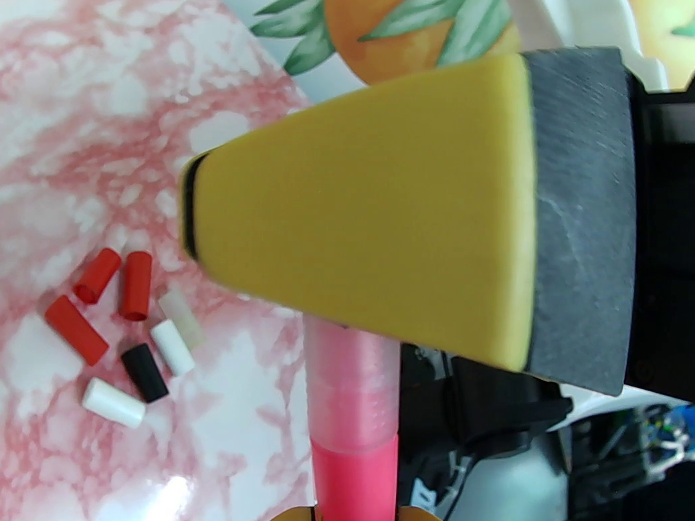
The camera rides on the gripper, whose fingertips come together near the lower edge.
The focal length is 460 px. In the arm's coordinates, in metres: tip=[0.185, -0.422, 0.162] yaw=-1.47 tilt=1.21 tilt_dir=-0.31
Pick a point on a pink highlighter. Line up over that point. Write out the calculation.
Pink highlighter: at (354, 478)
Where the gripper would land: (101, 515)
Error right in the image ≈ -0.020 m, after correcting for the viewing angle (in raw pixels, the point is right of the landing spot)
Error up in the image ≈ 0.004 m
Image right, in the arm's axes = (cos(yaw), sin(yaw)) = (cos(-1.47), sin(-1.47)) = (0.101, -0.995)
Image up, in the arm's axes = (-sin(yaw), cos(yaw)) = (0.995, 0.101)
Move = error right × image right + error up × image up = -0.020 × (0.101, -0.995) + 0.004 × (0.995, 0.101) = (0.002, 0.020) m
Target = tip + move = (0.185, -0.422) + (0.002, 0.020) = (0.187, -0.402) m
Distance to move = √(0.002² + 0.020²) = 0.02010 m
Lined up before moving (within 0.02 m)? 0.02010 ≥ 0.02, so no
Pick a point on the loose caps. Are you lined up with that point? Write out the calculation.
Loose caps: at (135, 286)
Where the gripper would land: (101, 515)
Error right in the image ≈ -0.009 m, after correcting for the viewing angle (in raw pixels, the point is right of the landing spot)
Error up in the image ≈ 0.124 m
Image right, in the arm's axes = (cos(yaw), sin(yaw)) = (cos(-1.47), sin(-1.47)) = (0.101, -0.995)
Image up, in the arm's axes = (-sin(yaw), cos(yaw)) = (0.995, 0.101)
Move = error right × image right + error up × image up = -0.009 × (0.101, -0.995) + 0.124 × (0.995, 0.101) = (0.122, 0.021) m
Target = tip + move = (0.185, -0.422) + (0.122, 0.021) = (0.307, -0.401) m
Distance to move = √(0.122² + 0.021²) = 0.124 m
Lined up (within 0.02 m)? 0.124 ≥ 0.02, so no
